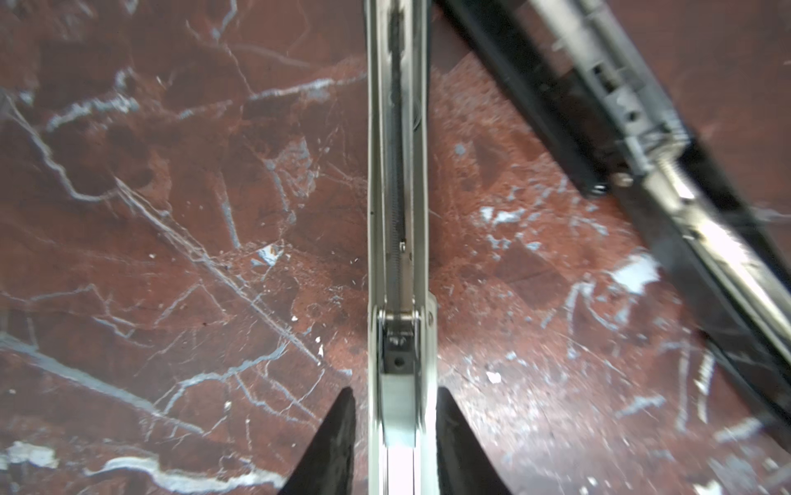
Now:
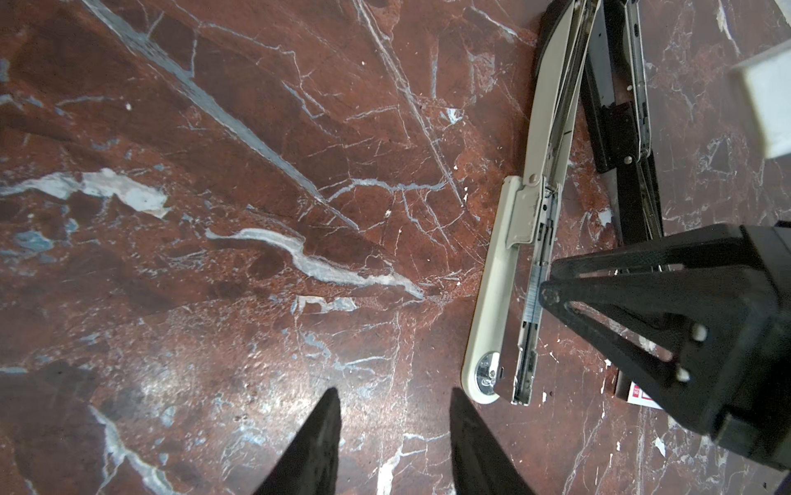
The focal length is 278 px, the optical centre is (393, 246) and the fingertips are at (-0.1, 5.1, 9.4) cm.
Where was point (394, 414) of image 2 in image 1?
out of view
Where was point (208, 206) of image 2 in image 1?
[79, 449]
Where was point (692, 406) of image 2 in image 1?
out of view
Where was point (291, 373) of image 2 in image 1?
out of view
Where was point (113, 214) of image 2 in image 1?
[30, 473]
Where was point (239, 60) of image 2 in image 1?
[59, 316]
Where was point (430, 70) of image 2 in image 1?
[224, 216]
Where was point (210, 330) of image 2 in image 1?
out of view
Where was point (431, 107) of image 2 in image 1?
[238, 261]
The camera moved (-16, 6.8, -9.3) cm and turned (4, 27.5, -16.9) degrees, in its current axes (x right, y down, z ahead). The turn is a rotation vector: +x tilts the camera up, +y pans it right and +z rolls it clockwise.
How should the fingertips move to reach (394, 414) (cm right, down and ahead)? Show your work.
Same point in image 1: out of view, so can't triangulate
Depth ≈ 17.8 cm
Right of the camera ≈ 0.0 cm
Down from the camera ≈ 10.0 cm
From the fingertips = (right, down, depth) - fingertips = (0.0, 10.0, 17.8) - (-0.1, 5.1, 9.4) = (0.1, 4.9, 8.4) cm
Between the fingers? no
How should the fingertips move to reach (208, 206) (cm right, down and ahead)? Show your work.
Same point in image 1: (79, 449)
Lens distortion: small
Corrected for the turn = (79, 449) rotated by (-4, -27.5, 16.9) degrees = (-1181, 598)
Disparity in x = -1181 - 208 = -1389 px
Pixels from centre = -1181 - 393 = -1574 px
Depth = (focal length * move right - pixels from centre * move ahead) / disparity = (278 * (-16) - (-1574) * (-9.3)) / (-1389) = (-4448 - 14638.2) / (-1389) = -19086.2 / (-1389) = 13.7 cm
Right of the camera ≈ -9.2 cm
Down from the camera ≈ -1.8 cm
From the fingertips = (right, down, depth) - fingertips = (-9.2, -1.8, 13.7) - (-0.1, 5.1, 9.4) = (-9.1, -6.9, 4.3) cm
Between the fingers? no
